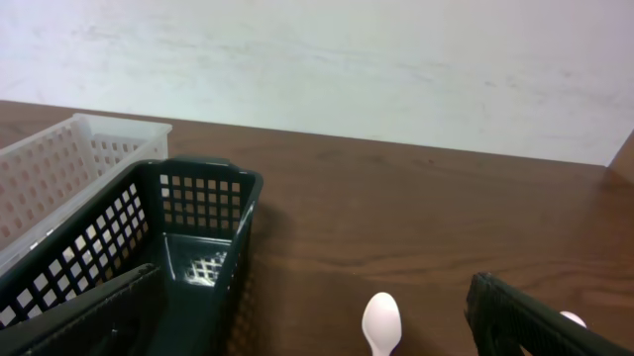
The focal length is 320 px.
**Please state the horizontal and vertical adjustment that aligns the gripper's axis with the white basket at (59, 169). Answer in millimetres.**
left: 279 millimetres, down: 66 millimetres

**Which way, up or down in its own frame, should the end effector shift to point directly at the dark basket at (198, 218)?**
down

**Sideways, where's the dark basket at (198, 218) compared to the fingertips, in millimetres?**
left: 125 millimetres

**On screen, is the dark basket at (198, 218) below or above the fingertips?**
above

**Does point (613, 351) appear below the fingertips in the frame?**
yes

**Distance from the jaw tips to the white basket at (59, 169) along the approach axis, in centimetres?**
approximately 24.5 centimetres

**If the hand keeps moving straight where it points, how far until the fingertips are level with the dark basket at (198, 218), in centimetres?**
approximately 22.2 centimetres

